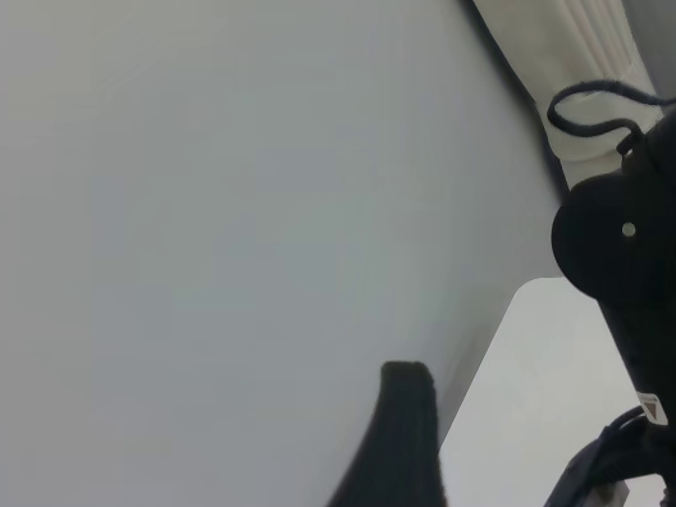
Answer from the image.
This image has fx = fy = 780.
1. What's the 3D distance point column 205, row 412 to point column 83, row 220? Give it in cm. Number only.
21
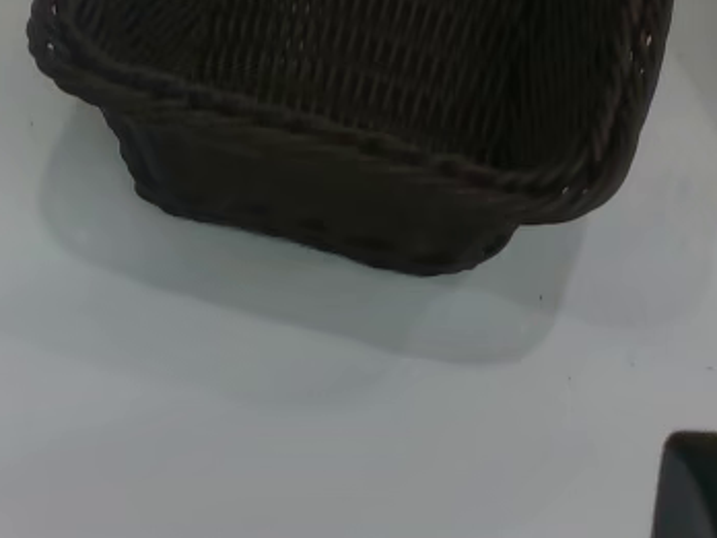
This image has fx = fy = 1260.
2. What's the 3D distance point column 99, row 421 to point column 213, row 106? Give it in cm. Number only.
12
